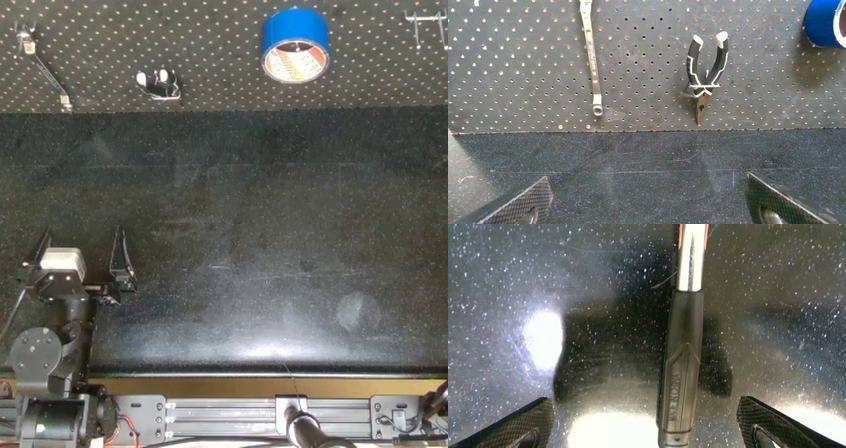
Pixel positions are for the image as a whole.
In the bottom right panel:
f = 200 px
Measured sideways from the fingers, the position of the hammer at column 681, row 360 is 1.5 cm to the right.
